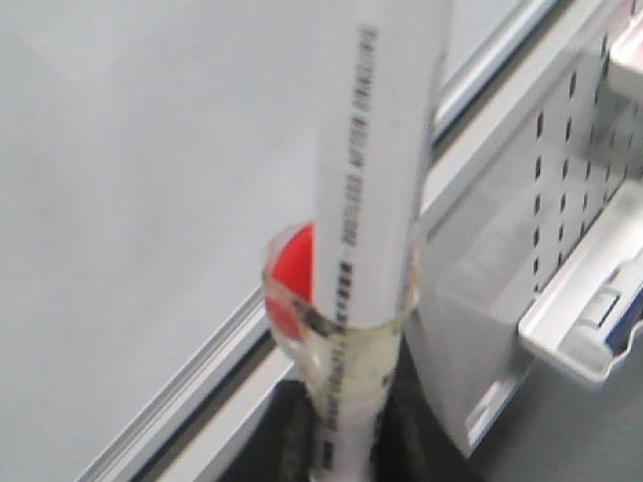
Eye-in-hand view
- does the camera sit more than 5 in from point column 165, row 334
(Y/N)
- Y
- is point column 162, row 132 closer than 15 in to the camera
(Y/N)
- Y
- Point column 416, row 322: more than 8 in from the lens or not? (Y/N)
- Y
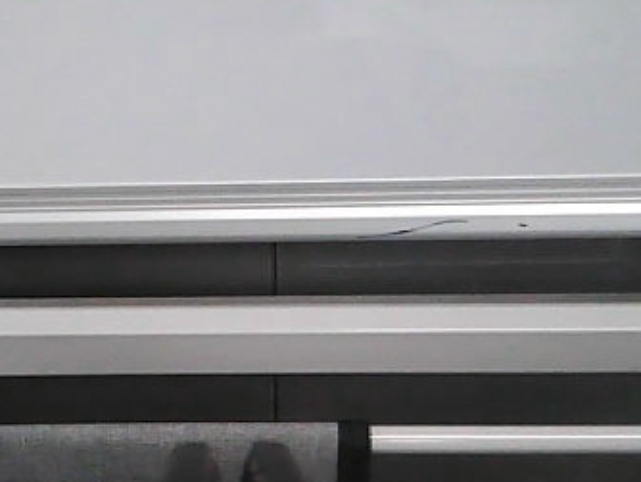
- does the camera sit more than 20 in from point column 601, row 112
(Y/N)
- N
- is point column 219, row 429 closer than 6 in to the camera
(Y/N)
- N
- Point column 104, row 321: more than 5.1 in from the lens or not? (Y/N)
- Y
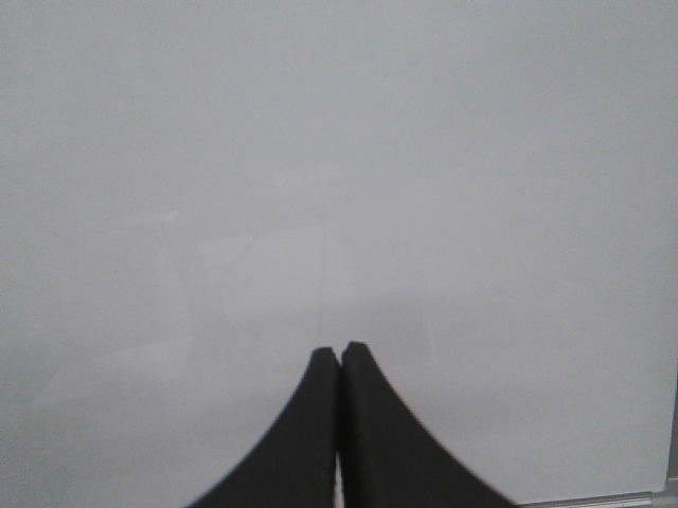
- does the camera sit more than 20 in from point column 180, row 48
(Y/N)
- N
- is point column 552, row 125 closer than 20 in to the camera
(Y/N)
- Y
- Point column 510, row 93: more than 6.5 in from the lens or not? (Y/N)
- Y
